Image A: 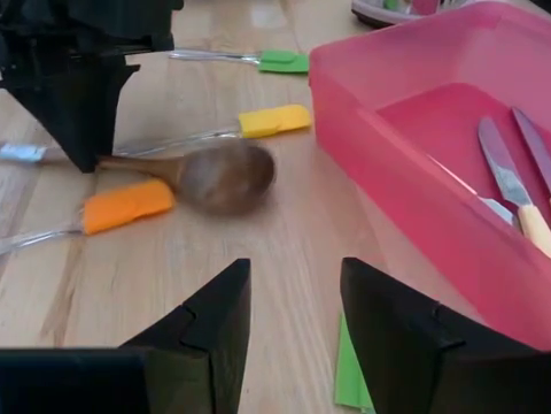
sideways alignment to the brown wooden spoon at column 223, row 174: 4 centimeters to the left
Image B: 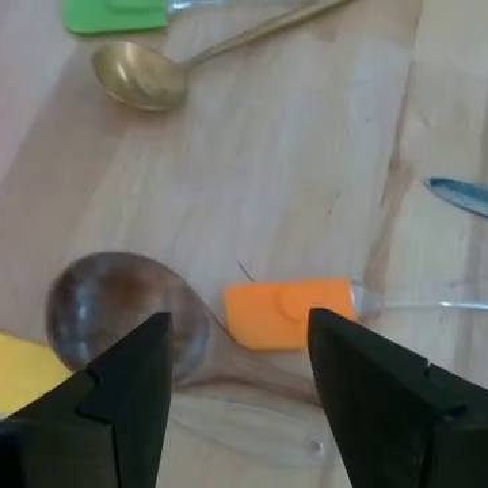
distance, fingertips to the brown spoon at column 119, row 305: 9 centimeters
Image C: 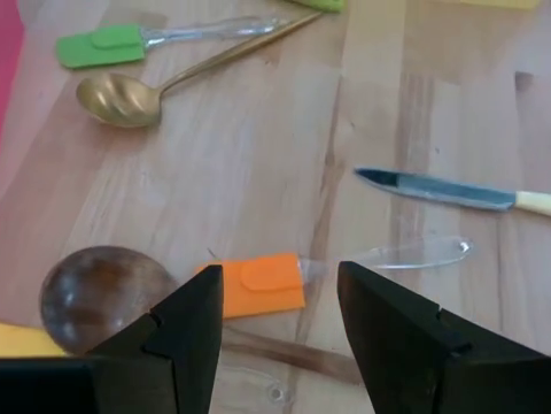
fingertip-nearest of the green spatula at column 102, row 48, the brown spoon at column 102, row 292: the brown spoon
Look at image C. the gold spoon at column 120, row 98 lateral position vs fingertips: 9 centimeters to the left
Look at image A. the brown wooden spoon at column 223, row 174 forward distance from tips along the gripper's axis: 15 centimeters
